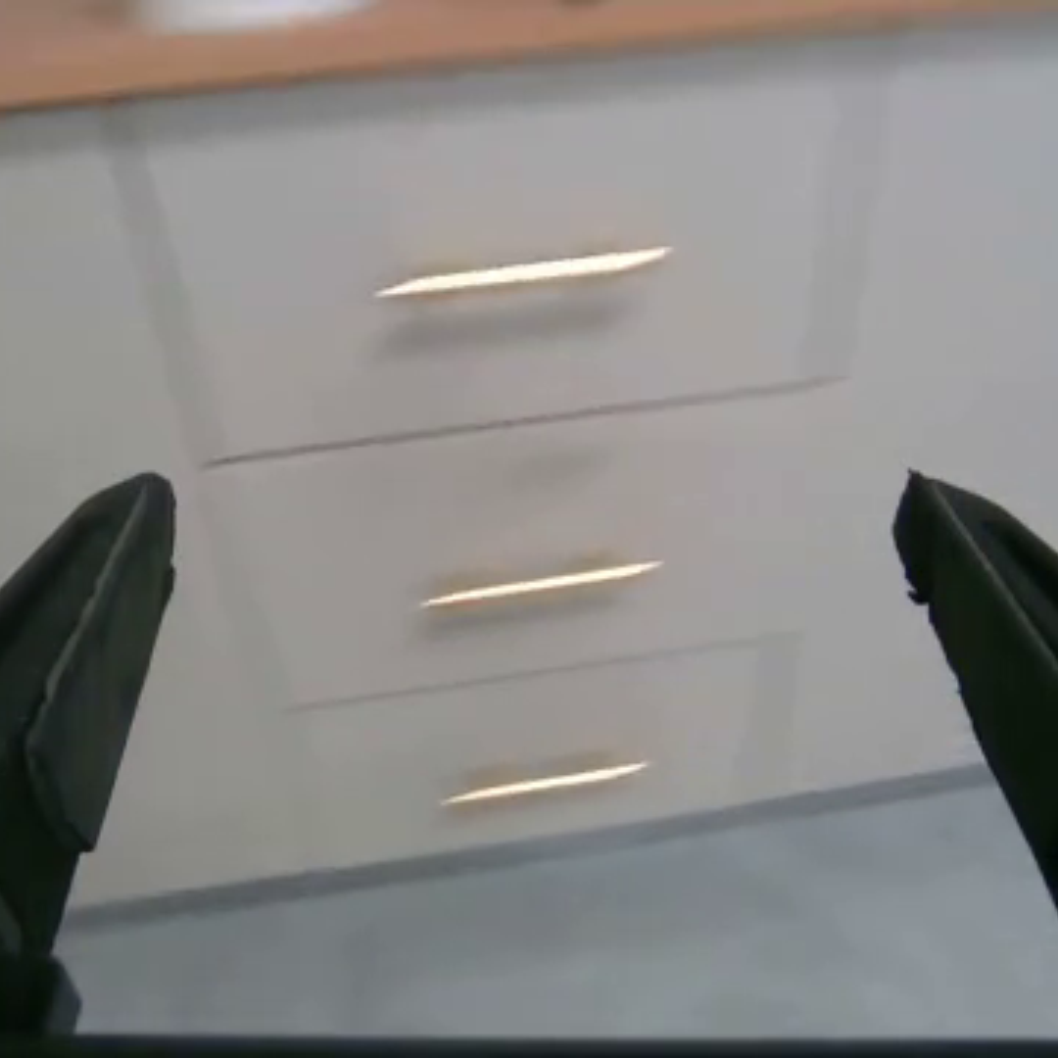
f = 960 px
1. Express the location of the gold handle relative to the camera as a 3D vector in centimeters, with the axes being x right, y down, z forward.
(5.2, -14.3, 52.6)
